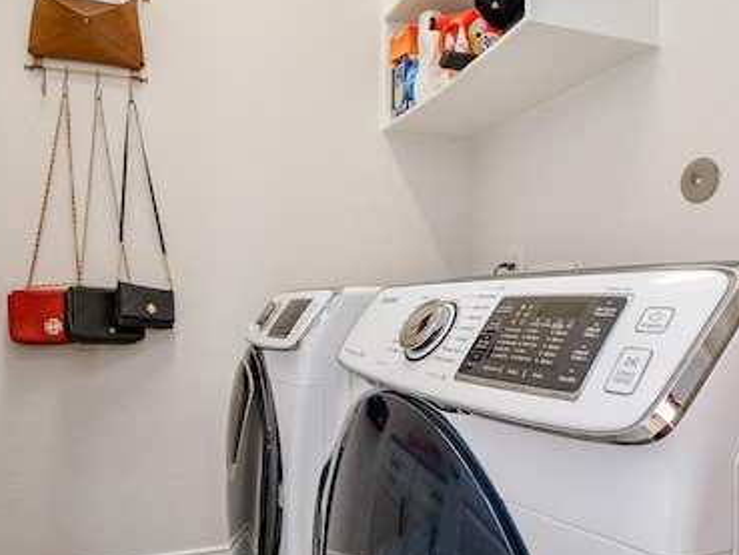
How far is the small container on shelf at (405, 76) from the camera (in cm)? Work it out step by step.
Edges: (403, 26), (405, 111)
Actual size ~ 28.2 cm
Apparent size = sqrt((405 - 403)**2 + (111 - 26)**2) = 85 px
Focal length ~ 530 px
Depth = focal length * actual size / apparent size = 530 * 28.2 / 85 = 175.8 cm
